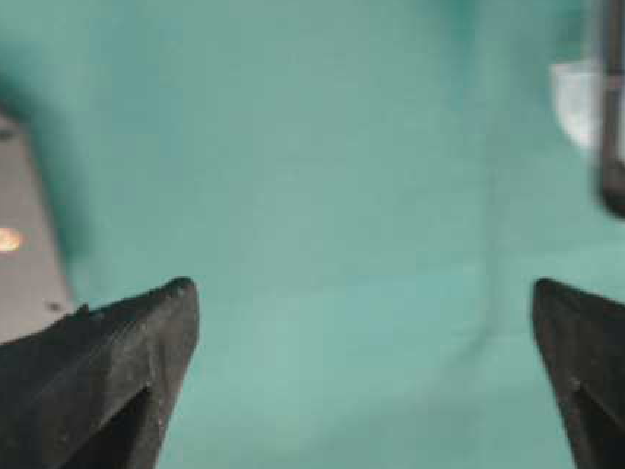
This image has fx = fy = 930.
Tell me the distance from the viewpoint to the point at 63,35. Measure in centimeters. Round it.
It's roughly 36 centimeters from the lens.
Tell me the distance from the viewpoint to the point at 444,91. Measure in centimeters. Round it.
It's roughly 38 centimeters from the lens.
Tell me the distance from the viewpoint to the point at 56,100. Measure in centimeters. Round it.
It's roughly 37 centimeters from the lens.
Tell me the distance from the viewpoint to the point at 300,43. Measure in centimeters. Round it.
It's roughly 37 centimeters from the lens.
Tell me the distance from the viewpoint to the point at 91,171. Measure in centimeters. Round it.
It's roughly 39 centimeters from the lens.
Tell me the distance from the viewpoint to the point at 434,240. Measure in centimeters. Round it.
It's roughly 41 centimeters from the lens.
